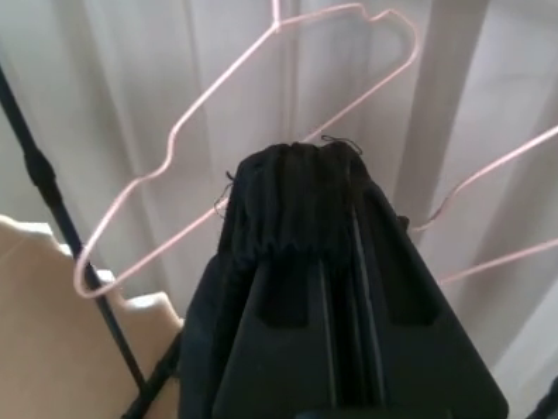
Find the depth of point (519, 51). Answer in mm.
The depth is 489 millimetres.
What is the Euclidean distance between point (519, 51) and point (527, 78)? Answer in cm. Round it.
Approximately 4 centimetres.
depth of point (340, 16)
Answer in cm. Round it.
54 centimetres from the camera.
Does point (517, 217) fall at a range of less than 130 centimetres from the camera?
Yep.
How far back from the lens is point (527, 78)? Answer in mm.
Point (527, 78) sits about 511 millimetres away.
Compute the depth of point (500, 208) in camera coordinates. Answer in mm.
Depth: 675 millimetres.
